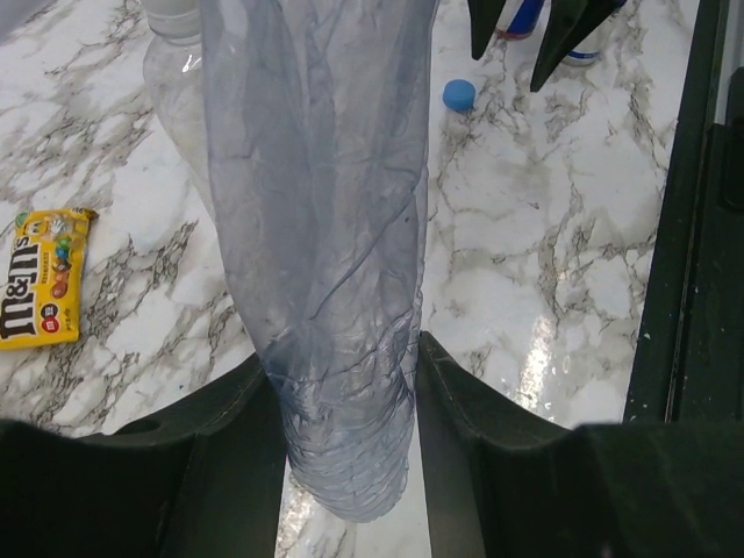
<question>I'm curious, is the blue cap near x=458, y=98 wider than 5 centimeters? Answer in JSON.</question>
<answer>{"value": false}</answer>
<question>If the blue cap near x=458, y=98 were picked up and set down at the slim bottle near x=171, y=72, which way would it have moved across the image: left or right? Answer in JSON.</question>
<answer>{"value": "left"}</answer>
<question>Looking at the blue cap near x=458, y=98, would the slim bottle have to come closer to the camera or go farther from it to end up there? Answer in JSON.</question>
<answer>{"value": "farther"}</answer>
